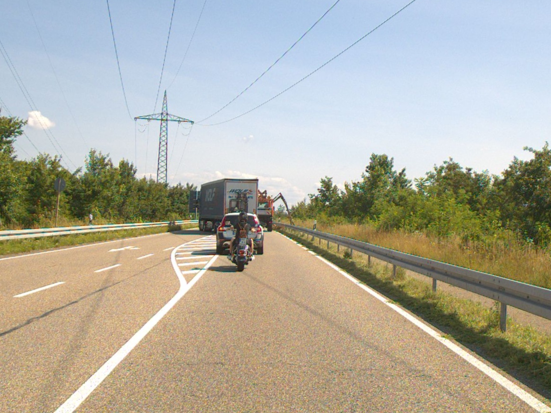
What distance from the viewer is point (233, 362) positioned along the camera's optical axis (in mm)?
7856

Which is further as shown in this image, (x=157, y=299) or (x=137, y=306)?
(x=157, y=299)

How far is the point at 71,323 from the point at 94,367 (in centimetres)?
317

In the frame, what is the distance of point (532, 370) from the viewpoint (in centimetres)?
744

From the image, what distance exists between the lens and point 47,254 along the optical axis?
26.7 meters

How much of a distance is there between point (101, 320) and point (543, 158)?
3729 centimetres

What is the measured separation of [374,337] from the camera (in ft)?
30.9

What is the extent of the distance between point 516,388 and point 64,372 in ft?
13.8

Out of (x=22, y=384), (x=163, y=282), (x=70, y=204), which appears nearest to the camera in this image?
(x=22, y=384)

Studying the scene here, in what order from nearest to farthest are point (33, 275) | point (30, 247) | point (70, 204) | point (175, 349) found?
point (175, 349) < point (33, 275) < point (30, 247) < point (70, 204)

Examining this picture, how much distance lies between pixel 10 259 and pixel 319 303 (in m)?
13.4

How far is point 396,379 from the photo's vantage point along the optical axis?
7039mm

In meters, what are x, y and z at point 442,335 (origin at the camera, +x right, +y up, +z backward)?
(2.15, -1.59, -9.76)

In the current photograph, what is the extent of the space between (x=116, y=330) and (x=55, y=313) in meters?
2.00

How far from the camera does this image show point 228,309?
1233cm

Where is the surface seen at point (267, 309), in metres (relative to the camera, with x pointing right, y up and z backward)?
(-0.12, -1.58, -12.25)

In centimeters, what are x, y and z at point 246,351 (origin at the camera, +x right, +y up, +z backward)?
(-32, -154, -853)

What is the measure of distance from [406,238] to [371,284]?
1510cm

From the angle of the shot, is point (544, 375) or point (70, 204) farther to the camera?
point (70, 204)

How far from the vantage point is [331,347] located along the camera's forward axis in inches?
346

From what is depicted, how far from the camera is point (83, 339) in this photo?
29.9ft

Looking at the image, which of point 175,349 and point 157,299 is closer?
point 175,349

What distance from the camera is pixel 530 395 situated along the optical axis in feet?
21.3
